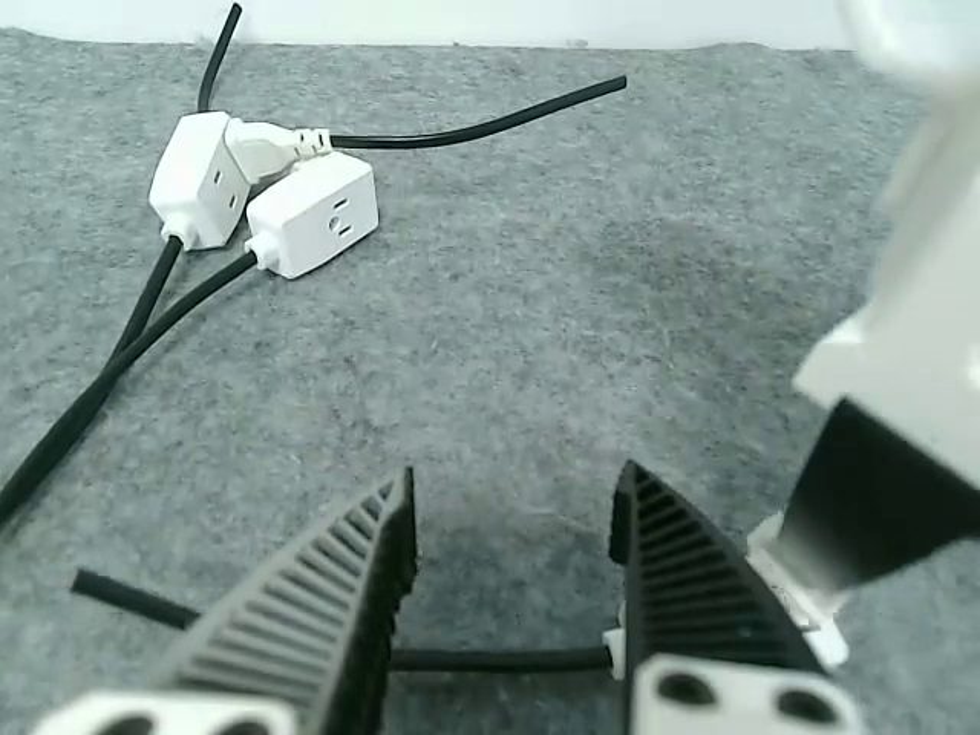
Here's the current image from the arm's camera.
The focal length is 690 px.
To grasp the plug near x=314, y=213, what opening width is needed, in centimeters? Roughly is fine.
3 centimeters.
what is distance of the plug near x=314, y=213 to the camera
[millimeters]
249 millimeters.
